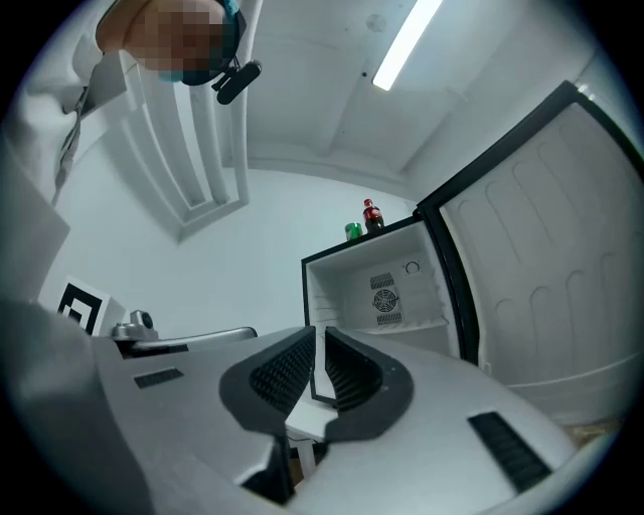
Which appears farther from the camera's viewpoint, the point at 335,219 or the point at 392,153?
the point at 392,153

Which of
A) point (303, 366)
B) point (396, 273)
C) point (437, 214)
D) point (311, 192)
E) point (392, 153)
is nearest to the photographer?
point (303, 366)

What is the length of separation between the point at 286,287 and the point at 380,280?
25.71 inches

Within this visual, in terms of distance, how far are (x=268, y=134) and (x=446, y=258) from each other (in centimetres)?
241.0

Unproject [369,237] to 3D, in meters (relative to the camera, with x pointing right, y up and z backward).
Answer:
(0.124, 0.041, -0.386)

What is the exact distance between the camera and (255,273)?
3.170ft

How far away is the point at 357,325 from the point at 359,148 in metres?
2.505

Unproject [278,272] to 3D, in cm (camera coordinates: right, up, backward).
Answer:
(-30.4, -12.7, -101.2)

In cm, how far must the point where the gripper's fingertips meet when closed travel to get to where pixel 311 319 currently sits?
35.5

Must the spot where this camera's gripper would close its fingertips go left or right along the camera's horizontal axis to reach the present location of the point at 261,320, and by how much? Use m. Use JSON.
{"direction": "left", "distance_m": 0.369}

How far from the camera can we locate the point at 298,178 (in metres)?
1.521

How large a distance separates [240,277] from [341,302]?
27.80 inches

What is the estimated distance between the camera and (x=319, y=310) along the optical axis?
18.57 inches

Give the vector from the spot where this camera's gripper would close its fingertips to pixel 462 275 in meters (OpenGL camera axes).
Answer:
(0.236, 0.018, -0.089)

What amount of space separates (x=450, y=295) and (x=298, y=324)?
0.857 m

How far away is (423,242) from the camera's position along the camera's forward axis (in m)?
0.342

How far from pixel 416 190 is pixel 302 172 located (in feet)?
6.440

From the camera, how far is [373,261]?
20.14 inches

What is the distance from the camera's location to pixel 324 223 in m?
1.317

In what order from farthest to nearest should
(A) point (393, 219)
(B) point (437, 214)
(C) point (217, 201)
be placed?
(A) point (393, 219), (C) point (217, 201), (B) point (437, 214)

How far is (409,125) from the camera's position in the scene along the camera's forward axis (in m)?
1.644

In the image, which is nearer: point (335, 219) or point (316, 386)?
point (316, 386)

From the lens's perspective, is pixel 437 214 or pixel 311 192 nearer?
pixel 437 214

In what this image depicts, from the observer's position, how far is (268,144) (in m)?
1.799

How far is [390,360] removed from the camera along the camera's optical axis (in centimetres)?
6.0

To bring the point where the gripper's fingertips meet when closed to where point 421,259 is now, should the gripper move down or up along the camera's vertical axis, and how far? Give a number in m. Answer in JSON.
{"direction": "up", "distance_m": 0.035}

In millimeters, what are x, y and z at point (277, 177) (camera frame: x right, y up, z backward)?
(-470, 792, -1443)
